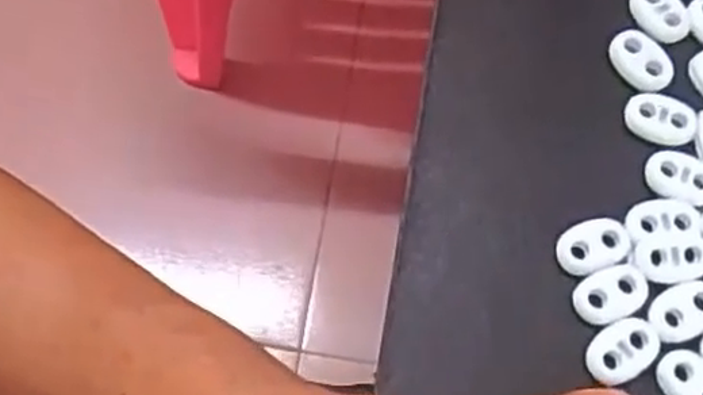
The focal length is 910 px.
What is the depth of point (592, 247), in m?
0.27
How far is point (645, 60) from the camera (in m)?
0.29
